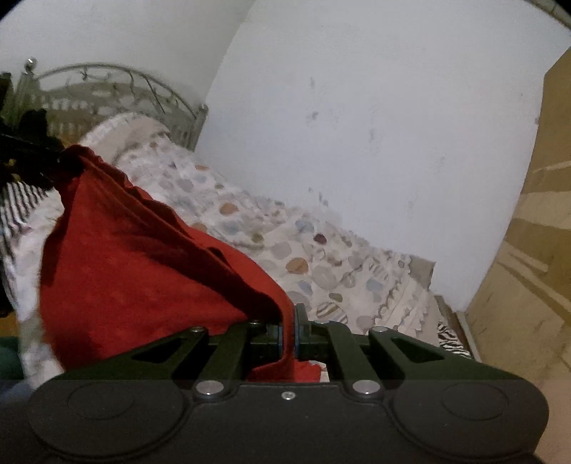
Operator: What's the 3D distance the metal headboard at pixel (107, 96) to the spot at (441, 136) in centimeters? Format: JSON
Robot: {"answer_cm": 201}
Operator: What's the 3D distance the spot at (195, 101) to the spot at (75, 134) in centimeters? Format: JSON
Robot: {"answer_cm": 102}
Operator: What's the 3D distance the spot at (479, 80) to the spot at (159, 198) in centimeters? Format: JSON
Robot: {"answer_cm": 182}
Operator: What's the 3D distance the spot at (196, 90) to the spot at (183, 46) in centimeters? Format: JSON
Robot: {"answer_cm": 40}
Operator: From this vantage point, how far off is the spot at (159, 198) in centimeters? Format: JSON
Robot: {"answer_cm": 75}
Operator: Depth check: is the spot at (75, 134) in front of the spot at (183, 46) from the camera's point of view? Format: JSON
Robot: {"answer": true}
